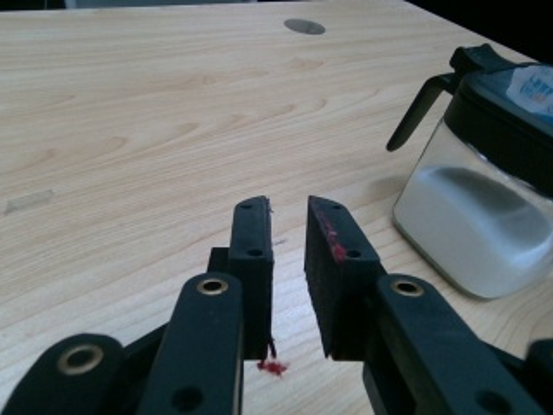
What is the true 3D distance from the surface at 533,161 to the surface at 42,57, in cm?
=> 33.4 centimeters
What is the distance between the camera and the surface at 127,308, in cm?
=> 15.4 centimeters
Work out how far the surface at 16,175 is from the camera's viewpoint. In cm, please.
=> 19.5 centimeters
